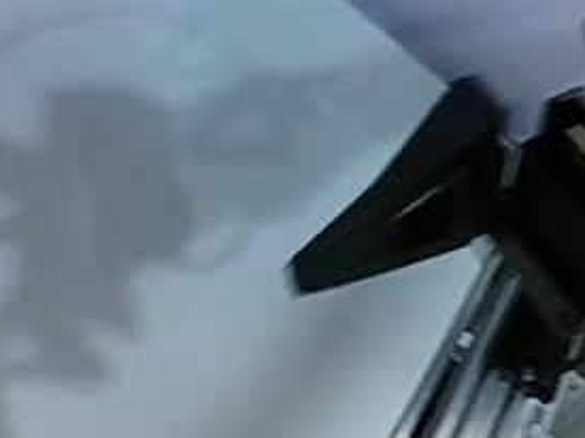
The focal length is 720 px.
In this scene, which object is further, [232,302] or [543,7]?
[543,7]

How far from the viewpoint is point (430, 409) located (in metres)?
0.528

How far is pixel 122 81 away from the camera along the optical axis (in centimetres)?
55.8

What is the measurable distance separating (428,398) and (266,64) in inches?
12.52

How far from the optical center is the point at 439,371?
549mm

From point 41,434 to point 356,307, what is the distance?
25.1 centimetres

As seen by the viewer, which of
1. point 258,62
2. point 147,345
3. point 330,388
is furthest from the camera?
point 258,62

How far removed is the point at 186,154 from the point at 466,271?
0.843 ft

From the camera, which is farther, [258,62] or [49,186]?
[258,62]

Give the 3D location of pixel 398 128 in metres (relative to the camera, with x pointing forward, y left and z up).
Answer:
(0.662, -0.099, 0.083)

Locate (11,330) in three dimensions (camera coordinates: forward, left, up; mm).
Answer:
(430, 176, -73)

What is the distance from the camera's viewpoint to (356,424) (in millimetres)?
497

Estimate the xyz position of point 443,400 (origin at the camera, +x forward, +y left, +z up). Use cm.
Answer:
(53.6, -11.3, -14.1)

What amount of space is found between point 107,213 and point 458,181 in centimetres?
33.8

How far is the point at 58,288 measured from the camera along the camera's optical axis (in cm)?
45.7

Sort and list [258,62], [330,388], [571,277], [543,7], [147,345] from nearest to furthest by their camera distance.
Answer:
[571,277]
[147,345]
[330,388]
[258,62]
[543,7]

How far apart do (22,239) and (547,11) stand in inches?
21.07

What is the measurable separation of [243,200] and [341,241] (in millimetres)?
353

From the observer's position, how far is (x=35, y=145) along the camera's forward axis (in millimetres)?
498

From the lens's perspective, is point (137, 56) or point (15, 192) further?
point (137, 56)

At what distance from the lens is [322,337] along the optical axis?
1.710 feet

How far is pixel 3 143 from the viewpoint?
0.488 meters

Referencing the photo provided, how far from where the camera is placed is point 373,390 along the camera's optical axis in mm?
517
